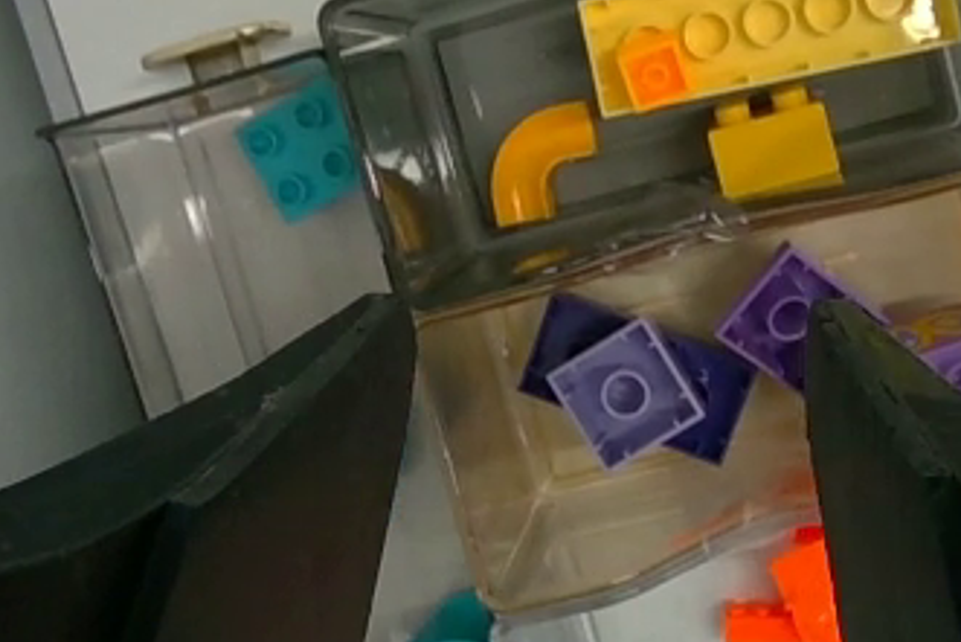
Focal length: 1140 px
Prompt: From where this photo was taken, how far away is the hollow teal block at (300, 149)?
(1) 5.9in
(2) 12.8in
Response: 2

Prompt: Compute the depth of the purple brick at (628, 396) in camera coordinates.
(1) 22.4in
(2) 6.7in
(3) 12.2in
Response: 3

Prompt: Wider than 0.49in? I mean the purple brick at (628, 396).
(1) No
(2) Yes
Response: 2

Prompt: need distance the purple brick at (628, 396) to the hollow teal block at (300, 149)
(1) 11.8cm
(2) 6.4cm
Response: 1

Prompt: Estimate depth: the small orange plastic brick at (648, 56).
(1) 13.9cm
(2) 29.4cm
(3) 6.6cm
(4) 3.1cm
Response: 2

